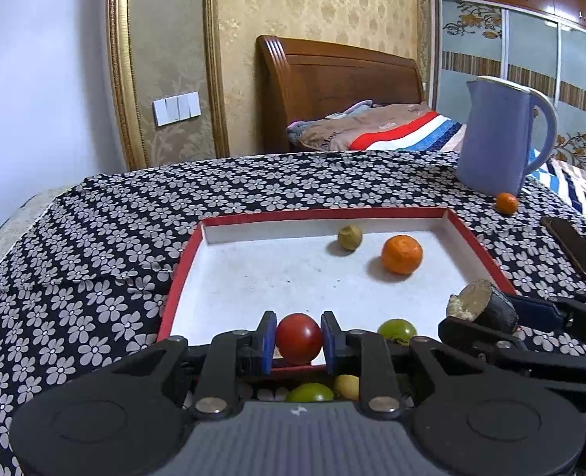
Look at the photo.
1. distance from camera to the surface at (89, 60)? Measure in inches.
Looks like 25.6 inches.
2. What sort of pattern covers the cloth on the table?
It has a dense print of pale flowers on a dark background.
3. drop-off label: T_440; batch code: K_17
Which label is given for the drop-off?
T_440
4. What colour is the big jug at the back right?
Greyish blue
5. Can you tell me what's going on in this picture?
A black gripper holds a shiny red tomato-like item near a shallow tray with other small round items, on a table in what looks like a bedroom.
